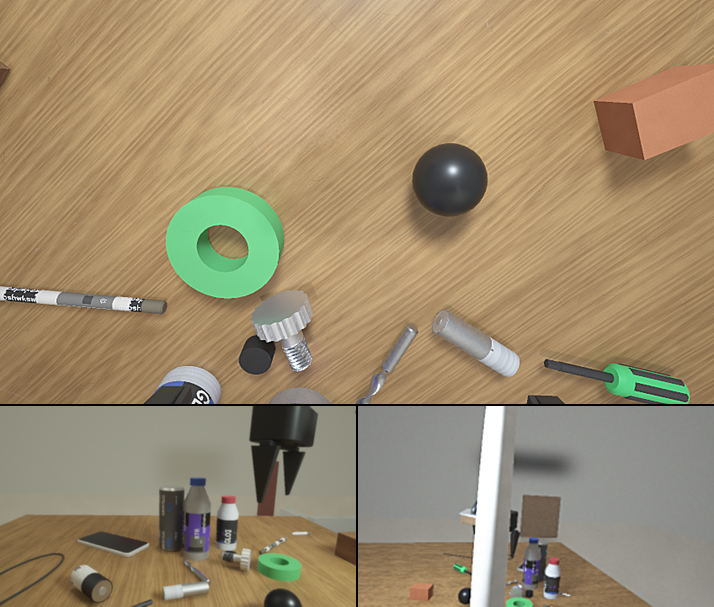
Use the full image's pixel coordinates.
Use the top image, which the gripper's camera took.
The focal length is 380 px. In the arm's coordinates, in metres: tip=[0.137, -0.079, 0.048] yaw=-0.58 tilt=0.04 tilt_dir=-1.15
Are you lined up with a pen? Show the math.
Pen: pixel (82, 300)
Going straight down, the gripper lands at: (355, 227)
Gap right in the image ≈ -0.185 m
Gap up in the image ≈ -0.050 m
Image right, in the arm's axes = (cos(yaw), sin(yaw)) = (cos(-0.58), sin(-0.58)) = (0.836, -0.548)
Image up, in the arm's axes = (-sin(yaw), cos(yaw)) = (0.548, 0.836)
Move = gap right × image right + gap up × image up = -0.185 × (0.836, -0.548) + (-0.050) × (0.548, 0.836) = (-0.182, 0.060) m
Target = tip + move = (0.137, -0.079) + (-0.182, 0.060) = (-0.045, -0.019) m
Distance to move = √((-0.182)² + 0.060²) = 0.192 m
Lined up (within 0.02 m)? 0.192 ≥ 0.02, so no
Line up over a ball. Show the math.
Ball: pixel (450, 179)
Going straight down, the gripper lands at: (355, 227)
Gap right in the image ≈ 0.049 m
Gap up in the image ≈ 0.043 m
Image right, in the arm's axes = (cos(yaw), sin(yaw)) = (cos(-0.58), sin(-0.58)) = (0.836, -0.548)
Image up, in the arm's axes = (-sin(yaw), cos(yaw)) = (0.548, 0.836)
Move = gap right × image right + gap up × image up = 0.049 × (0.836, -0.548) + 0.043 × (0.548, 0.836) = (0.065, 0.009) m
Target = tip + move = (0.137, -0.079) + (0.065, 0.009) = (0.202, -0.070) m
Distance to move = √(0.065² + 0.009²) = 0.066 m
Lined up before the move (within 0.02 m)? 0.066 ≥ 0.02, so no
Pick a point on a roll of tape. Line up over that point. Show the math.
Roll of tape: pixel (210, 263)
Going straight down, the gripper lands at: (355, 227)
Gap right in the image ≈ -0.093 m
Gap up in the image ≈ -0.019 m
Image right, in the arm's axes = (cos(yaw), sin(yaw)) = (cos(-0.58), sin(-0.58)) = (0.836, -0.548)
Image up, in the arm's axes = (-sin(yaw), cos(yaw)) = (0.548, 0.836)
Move = gap right × image right + gap up × image up = -0.093 × (0.836, -0.548) + (-0.019) × (0.548, 0.836) = (-0.088, 0.035) m
Target = tip + move = (0.137, -0.079) + (-0.088, 0.035) = (0.049, -0.044) m
Distance to move = √((-0.088)² + 0.035²) = 0.095 m
Lined up before the move (within 0.02 m)? 0.095 ≥ 0.02, so no
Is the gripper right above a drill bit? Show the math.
Drill bit: pixel (390, 361)
Going straight down, the gripper lands at: (355, 227)
Gap right in the image ≈ 0.026 m
Gap up in the image ≈ -0.099 m
Image right, in the arm's axes = (cos(yaw), sin(yaw)) = (cos(-0.58), sin(-0.58)) = (0.836, -0.548)
Image up, in the arm's axes = (-sin(yaw), cos(yaw)) = (0.548, 0.836)
Move = gap right × image right + gap up × image up = 0.026 × (0.836, -0.548) + (-0.099) × (0.548, 0.836) = (-0.033, -0.097) m
Target = tip + move = (0.137, -0.079) + (-0.033, -0.097) = (0.104, -0.176) m
Distance to move = √((-0.033)² + (-0.097)²) = 0.102 m
Lined up (within 0.02 m)? 0.102 ≥ 0.02, so no
